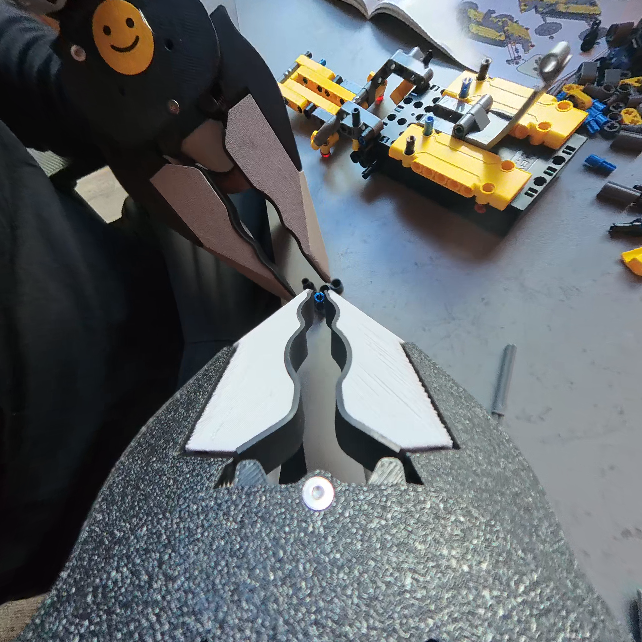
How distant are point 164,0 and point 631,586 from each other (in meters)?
0.31

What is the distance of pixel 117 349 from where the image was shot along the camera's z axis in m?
0.20

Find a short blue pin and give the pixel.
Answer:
[318, 297]

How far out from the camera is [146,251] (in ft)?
0.92

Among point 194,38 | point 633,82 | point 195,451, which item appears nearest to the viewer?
point 195,451

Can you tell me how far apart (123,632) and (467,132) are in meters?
0.21

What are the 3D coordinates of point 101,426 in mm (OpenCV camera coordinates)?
(-155, 74, 190)

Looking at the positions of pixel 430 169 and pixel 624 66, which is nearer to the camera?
pixel 430 169

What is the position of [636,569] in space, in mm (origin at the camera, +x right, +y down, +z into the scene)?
(128, 101, 109)

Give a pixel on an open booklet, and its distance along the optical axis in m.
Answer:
(434, 24), 0.214 m

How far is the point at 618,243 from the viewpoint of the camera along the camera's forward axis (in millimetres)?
146

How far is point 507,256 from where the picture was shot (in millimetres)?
158

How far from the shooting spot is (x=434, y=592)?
40 millimetres

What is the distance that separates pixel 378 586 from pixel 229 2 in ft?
1.71

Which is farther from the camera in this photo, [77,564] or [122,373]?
[122,373]

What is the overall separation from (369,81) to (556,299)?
0.20 metres

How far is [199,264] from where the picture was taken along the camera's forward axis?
280mm

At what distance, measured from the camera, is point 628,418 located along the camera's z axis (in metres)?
0.12

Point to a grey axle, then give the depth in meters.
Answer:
[504, 380], 0.136 meters

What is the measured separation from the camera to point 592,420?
0.13 m
